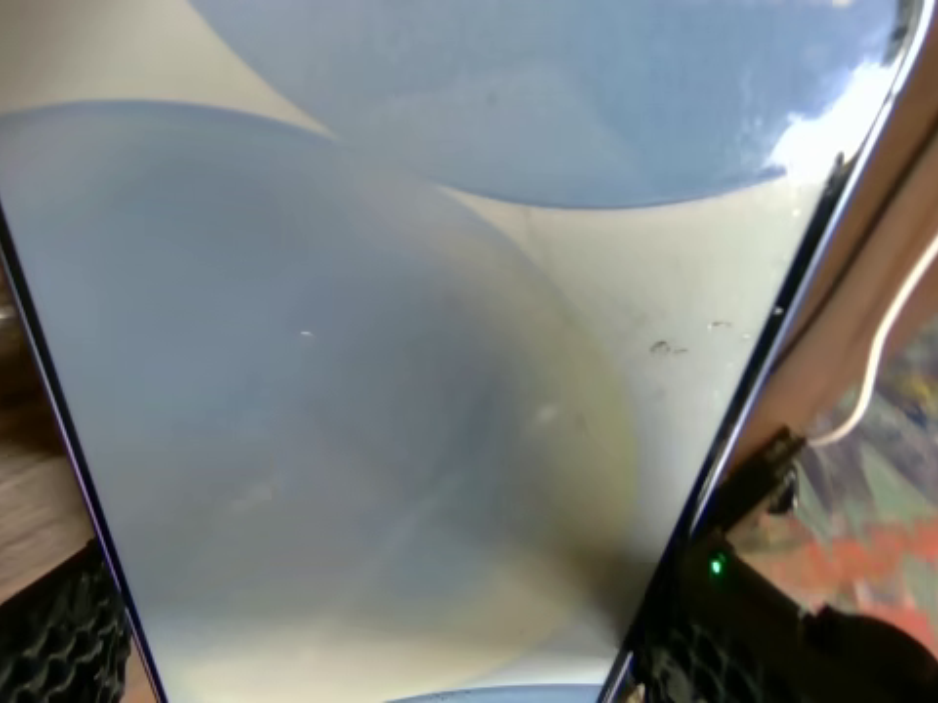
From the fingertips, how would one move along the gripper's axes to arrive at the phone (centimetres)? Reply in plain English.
Measured from the fingertips in the gripper frame, the phone lies 0.2 centimeters to the right, 5.7 centimeters up and 1.5 centimeters back.
